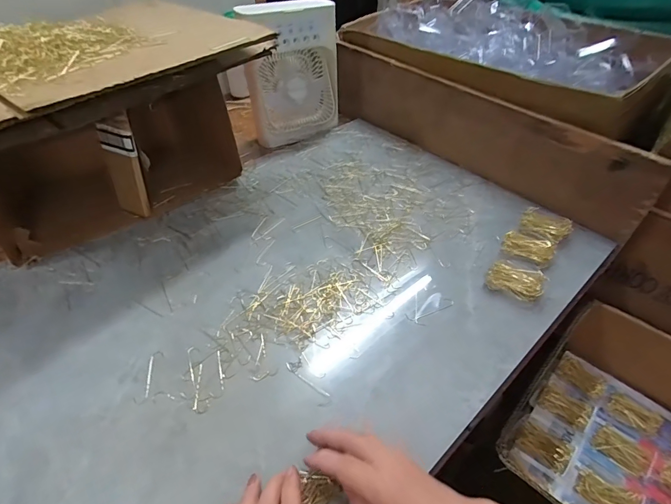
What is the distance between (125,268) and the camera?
22.34 inches

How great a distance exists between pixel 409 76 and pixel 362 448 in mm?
683

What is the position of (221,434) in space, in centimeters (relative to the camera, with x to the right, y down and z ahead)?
(-11.4, 18.5, 38.5)

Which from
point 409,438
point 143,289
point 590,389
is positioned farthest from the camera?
point 590,389

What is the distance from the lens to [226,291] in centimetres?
52.3

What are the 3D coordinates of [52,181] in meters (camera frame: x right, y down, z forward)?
(-0.489, -0.121, 0.691)

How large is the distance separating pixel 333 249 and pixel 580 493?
488 millimetres

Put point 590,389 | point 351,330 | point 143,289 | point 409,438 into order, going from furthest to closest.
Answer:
point 590,389 > point 143,289 > point 351,330 > point 409,438

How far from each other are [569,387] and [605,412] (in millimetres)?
61

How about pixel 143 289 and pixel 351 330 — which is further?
pixel 143 289

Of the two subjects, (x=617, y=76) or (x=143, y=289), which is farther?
(x=617, y=76)

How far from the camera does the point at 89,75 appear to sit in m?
0.45

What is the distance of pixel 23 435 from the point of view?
1.296 ft

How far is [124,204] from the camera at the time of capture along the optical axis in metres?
0.65

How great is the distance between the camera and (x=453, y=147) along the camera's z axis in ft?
2.65

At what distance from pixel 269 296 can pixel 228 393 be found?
0.451 ft

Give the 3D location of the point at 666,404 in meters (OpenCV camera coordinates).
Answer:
(0.551, 0.252, 0.580)

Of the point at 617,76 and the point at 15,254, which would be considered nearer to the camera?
the point at 15,254

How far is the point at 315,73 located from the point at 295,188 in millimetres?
320

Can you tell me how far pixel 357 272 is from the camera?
21.36 inches

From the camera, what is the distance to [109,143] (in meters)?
0.59

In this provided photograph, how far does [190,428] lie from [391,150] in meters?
0.63

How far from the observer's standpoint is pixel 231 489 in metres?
0.35
